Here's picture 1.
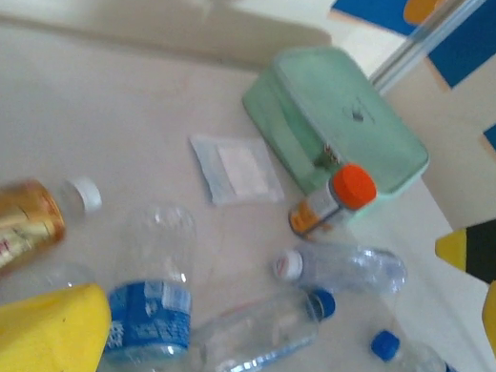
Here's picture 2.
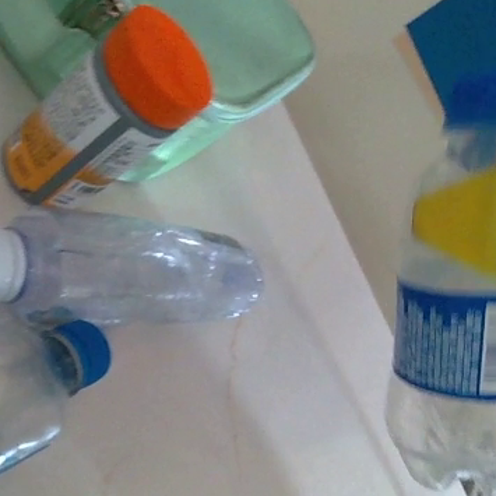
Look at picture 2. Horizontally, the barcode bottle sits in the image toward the right.
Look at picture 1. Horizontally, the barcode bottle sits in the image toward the left.
